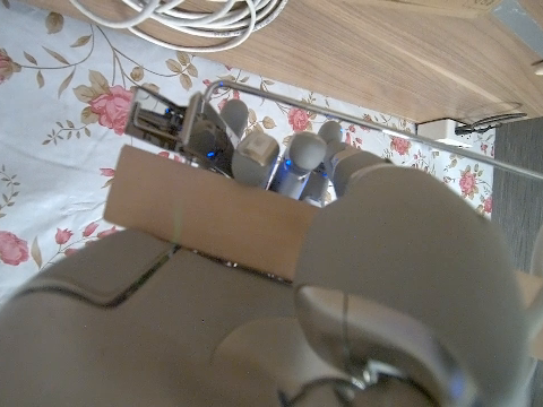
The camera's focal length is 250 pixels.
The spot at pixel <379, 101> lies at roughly 0.518 meters from the camera.
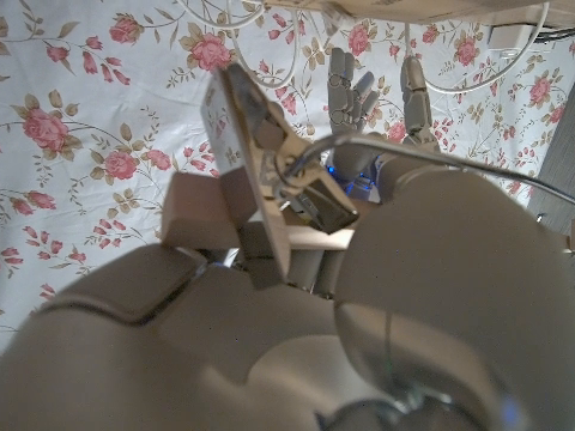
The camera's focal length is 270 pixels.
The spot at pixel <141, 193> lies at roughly 0.535 meters from the camera.
